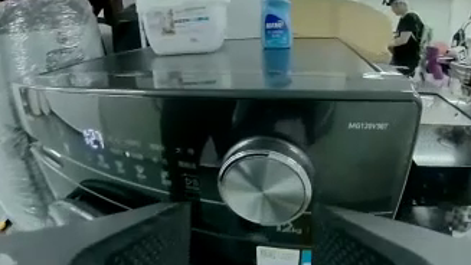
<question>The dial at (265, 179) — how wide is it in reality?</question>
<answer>It's about 62mm across.</answer>
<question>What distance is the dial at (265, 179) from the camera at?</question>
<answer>Roughly 133mm.</answer>
